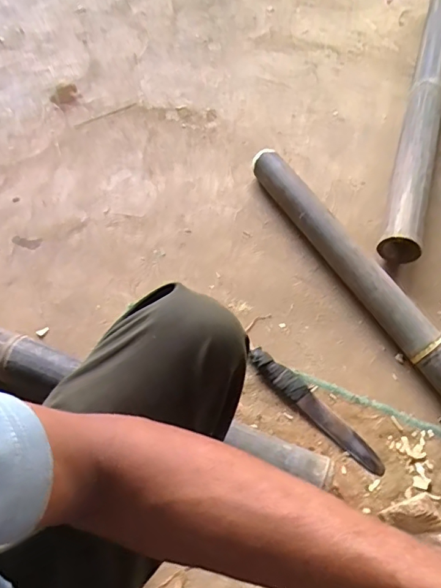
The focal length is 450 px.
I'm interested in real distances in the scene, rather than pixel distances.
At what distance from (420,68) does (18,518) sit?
1.185 meters

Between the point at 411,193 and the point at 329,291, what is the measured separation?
0.235 metres

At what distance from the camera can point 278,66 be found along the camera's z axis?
1.116 meters

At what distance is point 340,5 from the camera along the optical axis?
1.247m

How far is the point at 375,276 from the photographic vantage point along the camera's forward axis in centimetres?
75.6

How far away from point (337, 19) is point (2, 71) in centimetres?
85.8

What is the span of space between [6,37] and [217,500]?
1142 mm

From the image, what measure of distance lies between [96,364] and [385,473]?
1.608 feet

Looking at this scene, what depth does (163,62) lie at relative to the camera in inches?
42.57

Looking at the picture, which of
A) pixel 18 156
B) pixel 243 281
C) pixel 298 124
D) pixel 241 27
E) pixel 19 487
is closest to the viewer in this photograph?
pixel 19 487

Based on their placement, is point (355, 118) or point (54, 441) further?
point (355, 118)

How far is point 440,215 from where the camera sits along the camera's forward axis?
91.4 cm

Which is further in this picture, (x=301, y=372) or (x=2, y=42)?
(x=2, y=42)

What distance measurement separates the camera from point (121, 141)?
0.964m

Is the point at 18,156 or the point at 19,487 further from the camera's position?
the point at 18,156

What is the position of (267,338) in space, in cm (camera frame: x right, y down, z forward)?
(7.9, 7.5, 76.6)

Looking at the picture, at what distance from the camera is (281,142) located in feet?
3.259

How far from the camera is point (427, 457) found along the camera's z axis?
0.678 metres

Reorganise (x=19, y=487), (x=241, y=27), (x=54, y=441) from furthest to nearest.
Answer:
(x=241, y=27), (x=54, y=441), (x=19, y=487)

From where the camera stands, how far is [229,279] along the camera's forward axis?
32.18 inches

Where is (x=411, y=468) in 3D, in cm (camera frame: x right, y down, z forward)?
(28.1, 25.7, 67.0)

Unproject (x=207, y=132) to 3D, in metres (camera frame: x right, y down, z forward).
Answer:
(-0.029, -0.346, 0.981)

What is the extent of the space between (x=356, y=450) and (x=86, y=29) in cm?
116.8
